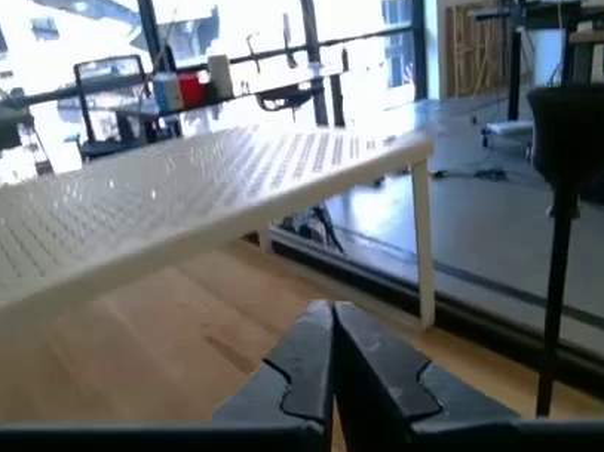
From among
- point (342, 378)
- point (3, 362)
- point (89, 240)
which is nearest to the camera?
point (342, 378)

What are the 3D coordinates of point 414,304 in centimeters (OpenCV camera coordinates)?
(9.4, 6.6, 39.8)

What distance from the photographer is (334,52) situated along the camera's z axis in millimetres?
4732

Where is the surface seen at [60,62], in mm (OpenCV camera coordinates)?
(-1667, -1123, 3249)

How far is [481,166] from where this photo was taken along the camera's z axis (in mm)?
3395

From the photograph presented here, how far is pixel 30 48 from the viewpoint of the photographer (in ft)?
10.279

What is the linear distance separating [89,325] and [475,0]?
593.8 cm

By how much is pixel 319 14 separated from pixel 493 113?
6.279 ft

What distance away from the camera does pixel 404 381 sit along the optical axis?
0.066m

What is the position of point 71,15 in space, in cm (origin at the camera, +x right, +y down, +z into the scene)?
(-157.1, -143.7, 322.6)

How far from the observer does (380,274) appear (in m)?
0.440

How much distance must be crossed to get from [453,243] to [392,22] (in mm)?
3487

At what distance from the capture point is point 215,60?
254.1 cm

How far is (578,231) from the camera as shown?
7.640ft

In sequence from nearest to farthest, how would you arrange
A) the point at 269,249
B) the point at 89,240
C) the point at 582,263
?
the point at 89,240 → the point at 269,249 → the point at 582,263

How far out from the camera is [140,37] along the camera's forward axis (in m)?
3.531

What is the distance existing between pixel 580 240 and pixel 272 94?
178.4cm

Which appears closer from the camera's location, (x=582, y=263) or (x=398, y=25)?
(x=582, y=263)

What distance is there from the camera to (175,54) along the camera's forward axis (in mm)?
3738

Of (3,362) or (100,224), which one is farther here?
(3,362)

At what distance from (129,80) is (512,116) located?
9.879ft

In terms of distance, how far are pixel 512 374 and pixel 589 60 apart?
330.6 cm
